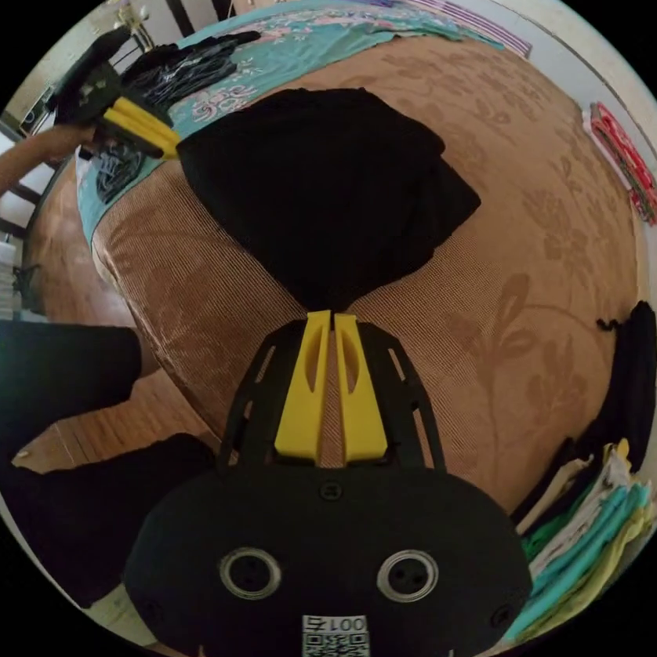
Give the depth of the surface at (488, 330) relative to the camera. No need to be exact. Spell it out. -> one hundred ninety-two millimetres
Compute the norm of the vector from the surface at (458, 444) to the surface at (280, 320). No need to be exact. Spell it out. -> two hundred fifteen millimetres
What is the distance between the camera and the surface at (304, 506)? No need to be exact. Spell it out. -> forty-three millimetres
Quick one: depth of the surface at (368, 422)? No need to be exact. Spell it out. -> sixty-eight millimetres
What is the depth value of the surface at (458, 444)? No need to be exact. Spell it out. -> one hundred eighty-five millimetres
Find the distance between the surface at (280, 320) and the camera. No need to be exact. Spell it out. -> one hundred ninety-one millimetres
